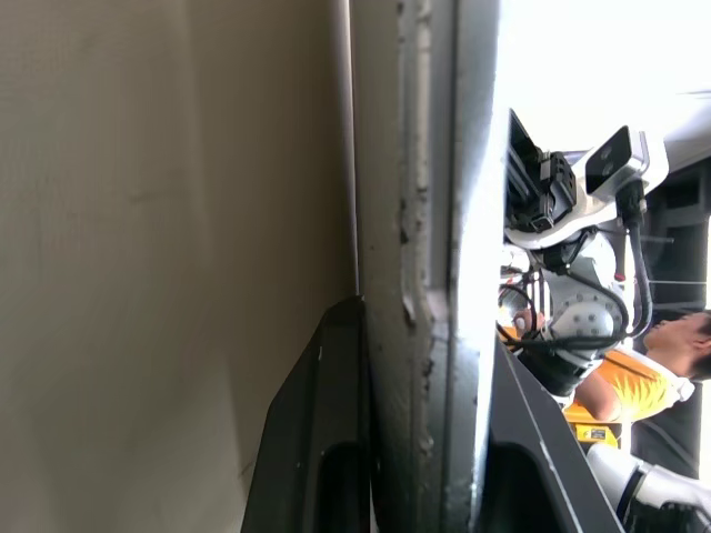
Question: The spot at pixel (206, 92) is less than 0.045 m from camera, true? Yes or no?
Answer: No

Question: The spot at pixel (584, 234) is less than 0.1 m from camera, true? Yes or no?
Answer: No

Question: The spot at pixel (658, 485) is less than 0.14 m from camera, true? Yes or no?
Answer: No

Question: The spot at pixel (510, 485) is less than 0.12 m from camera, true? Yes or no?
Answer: Yes

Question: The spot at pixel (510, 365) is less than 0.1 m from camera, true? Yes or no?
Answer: Yes

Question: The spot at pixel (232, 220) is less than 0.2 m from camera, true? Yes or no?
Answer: Yes

